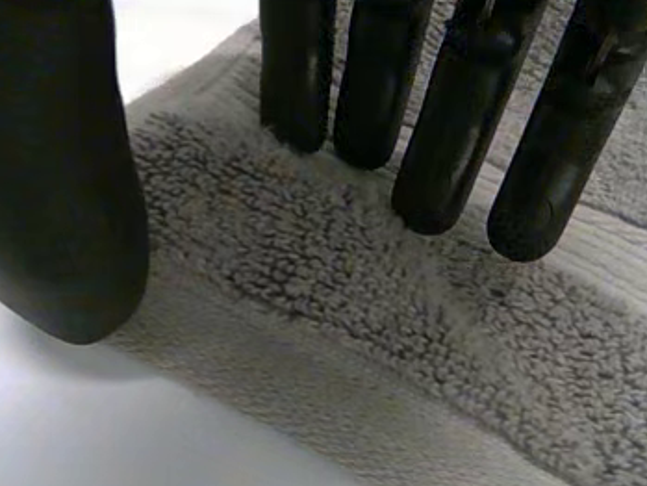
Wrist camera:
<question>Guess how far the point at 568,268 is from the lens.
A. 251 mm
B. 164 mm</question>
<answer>B.</answer>
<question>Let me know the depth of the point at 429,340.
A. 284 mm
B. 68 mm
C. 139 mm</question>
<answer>C.</answer>
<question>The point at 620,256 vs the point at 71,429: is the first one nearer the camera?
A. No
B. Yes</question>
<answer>A.</answer>
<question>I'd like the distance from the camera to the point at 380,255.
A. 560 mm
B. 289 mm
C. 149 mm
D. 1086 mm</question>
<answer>C.</answer>
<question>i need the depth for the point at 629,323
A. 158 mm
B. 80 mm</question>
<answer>A.</answer>
